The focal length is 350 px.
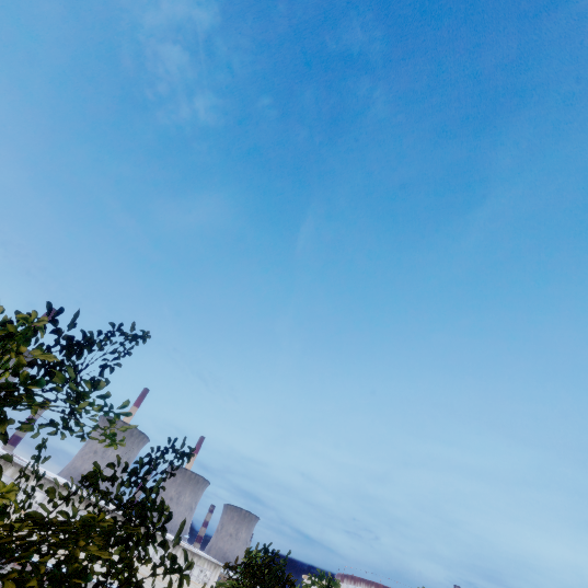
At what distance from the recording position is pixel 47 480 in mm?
27451

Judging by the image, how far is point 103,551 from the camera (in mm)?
2785

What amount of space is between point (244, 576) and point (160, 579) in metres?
7.46

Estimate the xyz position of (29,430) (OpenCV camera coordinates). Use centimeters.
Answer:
(-367, 191, 464)

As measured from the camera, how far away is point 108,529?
241 centimetres

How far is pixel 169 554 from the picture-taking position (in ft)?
10.4

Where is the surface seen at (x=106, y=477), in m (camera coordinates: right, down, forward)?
(-2.73, 2.69, 4.86)

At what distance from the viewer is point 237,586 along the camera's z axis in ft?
30.3

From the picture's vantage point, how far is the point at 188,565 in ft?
9.86

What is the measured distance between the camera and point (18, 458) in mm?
27357

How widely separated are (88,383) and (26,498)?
7.42 feet

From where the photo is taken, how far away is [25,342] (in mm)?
3156

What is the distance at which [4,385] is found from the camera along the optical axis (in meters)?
2.92

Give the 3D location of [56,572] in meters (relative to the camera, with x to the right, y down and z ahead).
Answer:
(-1.83, 2.15, 2.53)
